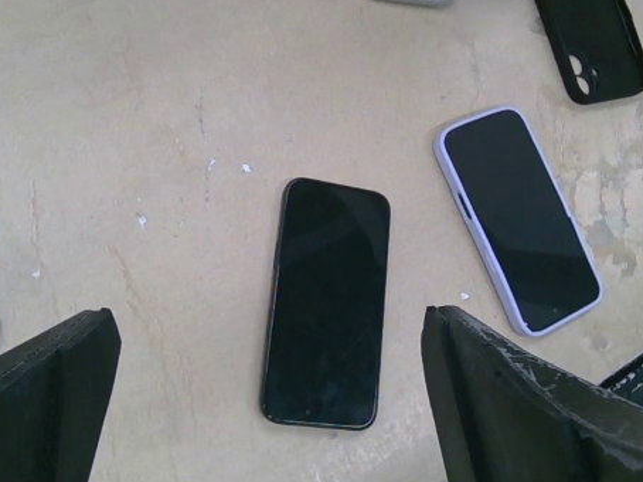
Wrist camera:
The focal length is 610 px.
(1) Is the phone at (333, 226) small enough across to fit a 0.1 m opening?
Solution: yep
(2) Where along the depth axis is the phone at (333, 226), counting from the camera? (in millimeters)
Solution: It's 377 mm away.
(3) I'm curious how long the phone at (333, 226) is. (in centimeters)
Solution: Estimated 14.5 cm.
